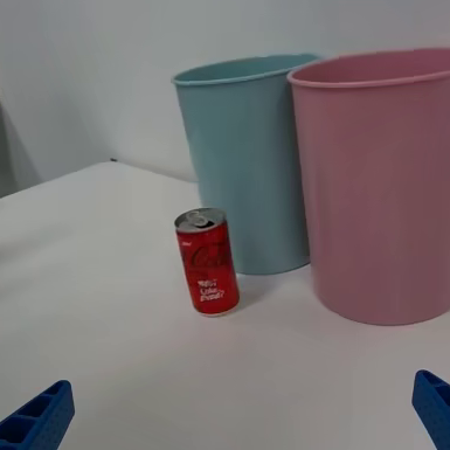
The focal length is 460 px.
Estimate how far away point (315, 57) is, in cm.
51.0
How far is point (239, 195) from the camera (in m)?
0.497
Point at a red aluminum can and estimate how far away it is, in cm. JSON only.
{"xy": [203, 241], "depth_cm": 43.8}
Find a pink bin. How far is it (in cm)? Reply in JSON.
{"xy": [388, 166], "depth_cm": 35.7}
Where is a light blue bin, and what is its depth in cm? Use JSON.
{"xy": [240, 132], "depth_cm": 45.6}
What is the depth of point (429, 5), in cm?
43.8
